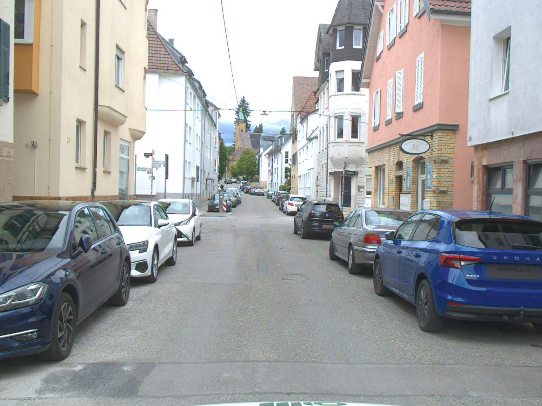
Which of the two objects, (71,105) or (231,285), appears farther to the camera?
(71,105)

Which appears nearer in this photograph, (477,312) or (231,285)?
(477,312)

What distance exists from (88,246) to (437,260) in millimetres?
4028

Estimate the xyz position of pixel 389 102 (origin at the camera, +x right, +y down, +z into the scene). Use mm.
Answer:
(5237, -4260, 24238)

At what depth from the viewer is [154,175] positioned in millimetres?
40559

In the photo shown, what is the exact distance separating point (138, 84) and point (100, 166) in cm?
598

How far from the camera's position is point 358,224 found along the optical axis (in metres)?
12.1

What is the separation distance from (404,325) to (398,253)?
5.35 feet

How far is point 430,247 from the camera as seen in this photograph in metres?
6.85

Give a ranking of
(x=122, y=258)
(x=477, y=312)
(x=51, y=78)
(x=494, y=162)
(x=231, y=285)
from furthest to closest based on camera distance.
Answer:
(x=51, y=78) → (x=494, y=162) → (x=231, y=285) → (x=122, y=258) → (x=477, y=312)

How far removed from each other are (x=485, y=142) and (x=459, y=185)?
4.09 metres

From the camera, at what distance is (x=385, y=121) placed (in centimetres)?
2462

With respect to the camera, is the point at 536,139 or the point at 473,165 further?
the point at 473,165

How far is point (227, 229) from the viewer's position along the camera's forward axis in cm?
2579

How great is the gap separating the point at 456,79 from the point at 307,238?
8.27m

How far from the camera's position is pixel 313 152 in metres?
56.3

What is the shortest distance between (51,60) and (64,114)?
148 cm

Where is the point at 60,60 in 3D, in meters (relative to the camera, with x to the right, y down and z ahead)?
(-5.97, -3.84, 15.50)

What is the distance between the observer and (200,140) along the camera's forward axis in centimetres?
5376

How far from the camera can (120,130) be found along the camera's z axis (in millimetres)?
22166

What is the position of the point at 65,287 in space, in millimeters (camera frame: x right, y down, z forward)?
(-1891, 744, 5053)

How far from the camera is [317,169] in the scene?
183 feet

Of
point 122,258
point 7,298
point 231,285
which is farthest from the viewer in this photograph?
point 231,285
